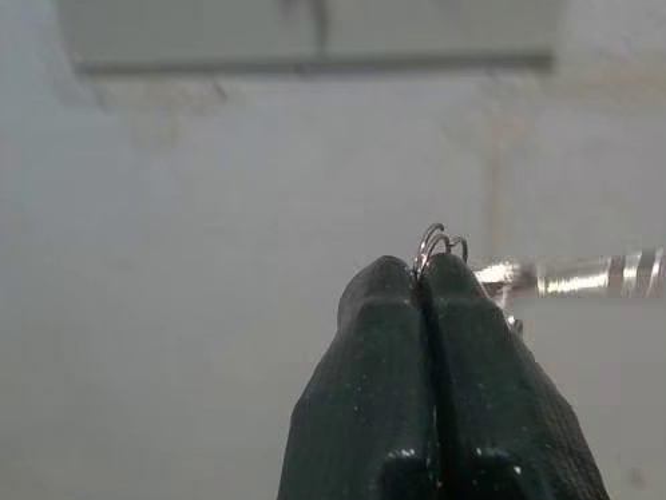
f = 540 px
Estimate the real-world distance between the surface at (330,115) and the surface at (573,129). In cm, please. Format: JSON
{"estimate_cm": 15.1}
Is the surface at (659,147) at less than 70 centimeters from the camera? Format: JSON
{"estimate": true}
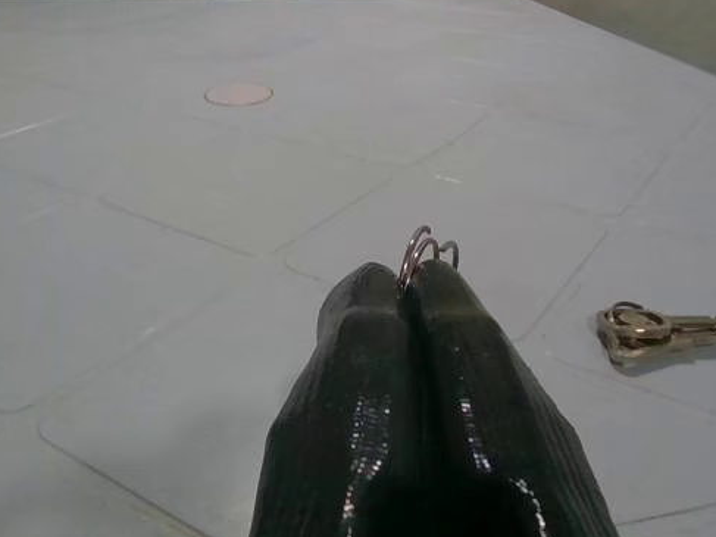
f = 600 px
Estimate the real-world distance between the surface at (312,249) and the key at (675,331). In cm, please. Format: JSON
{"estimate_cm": 13.8}
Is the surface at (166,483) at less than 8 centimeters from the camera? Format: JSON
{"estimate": false}
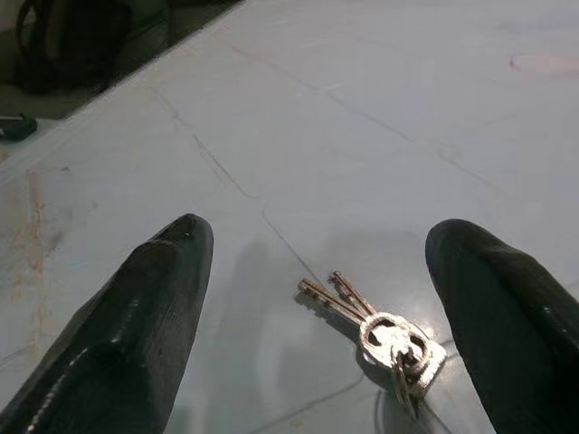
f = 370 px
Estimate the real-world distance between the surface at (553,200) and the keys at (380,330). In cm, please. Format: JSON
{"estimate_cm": 11.4}
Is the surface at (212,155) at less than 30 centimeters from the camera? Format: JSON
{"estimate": true}
